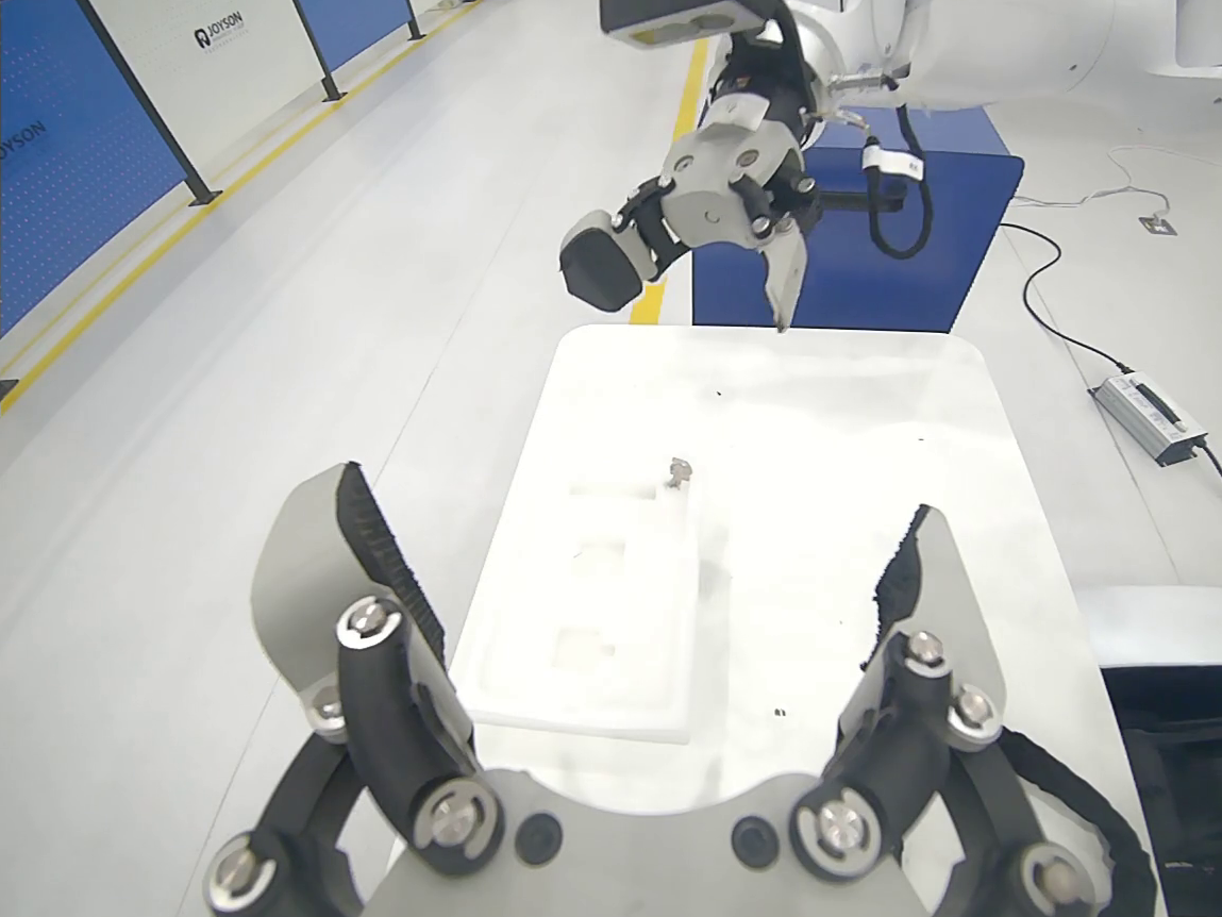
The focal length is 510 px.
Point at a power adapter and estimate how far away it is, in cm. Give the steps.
Pixel: (1131, 397)
Edges: (1112, 376), (1191, 455)
Size in pixels = √((1191 − 1112)² + (455 − 376)²) = 112 px
Real size ≈ 28.0 cm
Distance from the camera = focal length × real size / size in pixels = 510 × 28.0 / 112 = 127.5 cm
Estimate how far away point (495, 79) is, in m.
3.314
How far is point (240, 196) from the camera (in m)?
2.591
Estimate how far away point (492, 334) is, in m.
1.714
